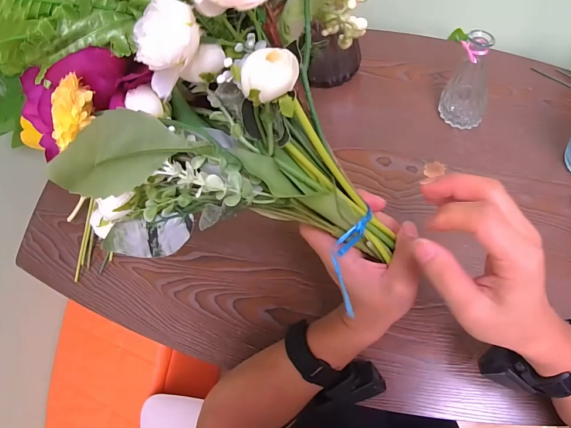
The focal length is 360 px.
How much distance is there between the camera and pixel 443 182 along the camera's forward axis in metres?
0.201

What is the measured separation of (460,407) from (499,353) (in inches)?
4.37

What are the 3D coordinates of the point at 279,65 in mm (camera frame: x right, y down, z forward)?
(-5, -65, 151)

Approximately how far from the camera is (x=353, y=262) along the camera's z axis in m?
0.267

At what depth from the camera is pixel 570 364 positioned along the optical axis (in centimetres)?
18.7

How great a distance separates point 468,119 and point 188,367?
772 millimetres

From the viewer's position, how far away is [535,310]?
0.562ft

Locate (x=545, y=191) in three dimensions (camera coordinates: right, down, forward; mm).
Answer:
(337, -32, 386)

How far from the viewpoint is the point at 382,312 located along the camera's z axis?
0.271 metres

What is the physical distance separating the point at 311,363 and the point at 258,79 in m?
0.245

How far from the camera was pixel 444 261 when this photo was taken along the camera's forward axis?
19.7 centimetres

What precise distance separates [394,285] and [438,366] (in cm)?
15.6

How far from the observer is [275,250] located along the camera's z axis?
1.411 feet

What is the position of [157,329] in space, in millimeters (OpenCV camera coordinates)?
(-169, 141, 425)

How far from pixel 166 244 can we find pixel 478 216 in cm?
19.5

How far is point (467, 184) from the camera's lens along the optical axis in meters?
0.191

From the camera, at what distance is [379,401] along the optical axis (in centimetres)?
32.9
